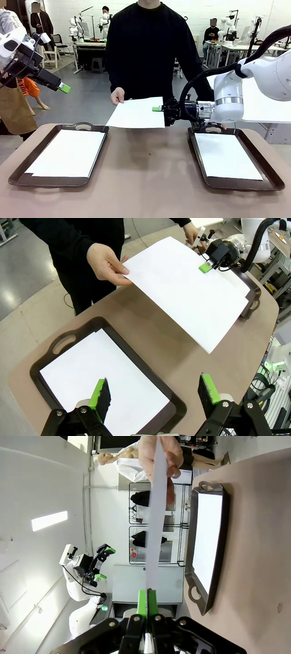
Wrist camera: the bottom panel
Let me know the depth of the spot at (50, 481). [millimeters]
2267 millimetres

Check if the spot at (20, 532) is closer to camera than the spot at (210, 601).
nope

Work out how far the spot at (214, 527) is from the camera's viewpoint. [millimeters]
379 millimetres

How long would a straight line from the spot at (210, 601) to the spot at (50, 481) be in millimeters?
2807 millimetres

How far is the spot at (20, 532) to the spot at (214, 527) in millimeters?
2282 millimetres

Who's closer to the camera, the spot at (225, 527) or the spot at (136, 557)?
the spot at (225, 527)

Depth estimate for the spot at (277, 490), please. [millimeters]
152 millimetres

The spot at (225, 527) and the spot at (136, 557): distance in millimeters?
3846 millimetres

